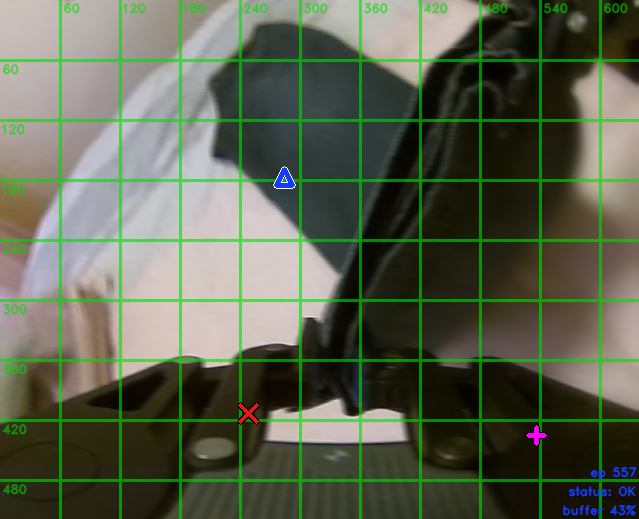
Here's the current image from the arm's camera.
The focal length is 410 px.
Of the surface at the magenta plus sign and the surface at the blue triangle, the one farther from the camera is the surface at the blue triangle.
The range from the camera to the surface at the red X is 7.6 centimetres.
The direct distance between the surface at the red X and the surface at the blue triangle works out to 48.1 centimetres.
